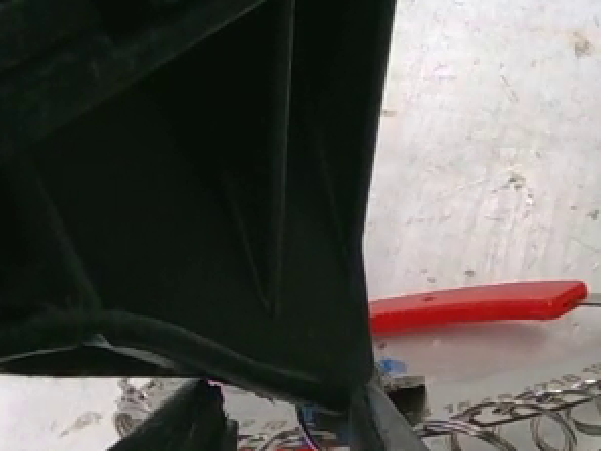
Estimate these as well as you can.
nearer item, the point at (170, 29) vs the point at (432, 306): point at (170, 29)
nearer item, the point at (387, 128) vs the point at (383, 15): point at (383, 15)
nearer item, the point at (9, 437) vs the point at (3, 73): point at (3, 73)
